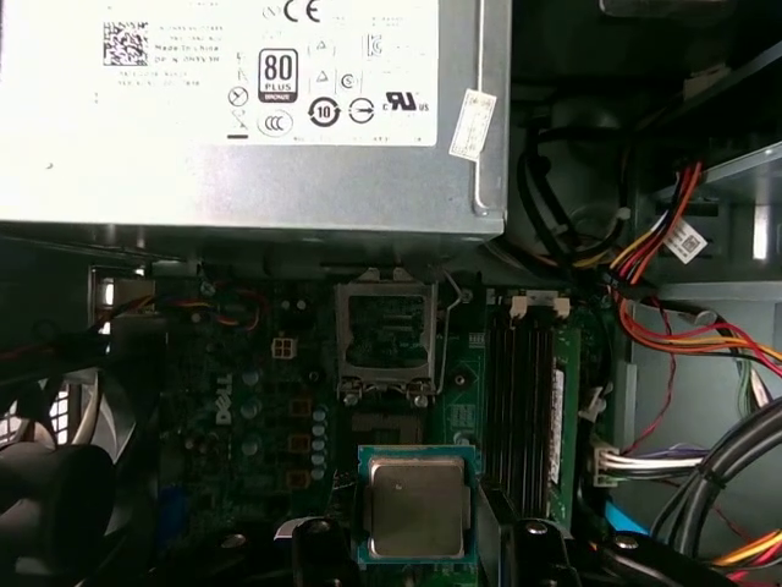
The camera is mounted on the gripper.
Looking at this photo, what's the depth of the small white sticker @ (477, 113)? Approximately 10.7 cm.
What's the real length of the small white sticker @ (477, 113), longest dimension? Best guess, 1.5 cm.
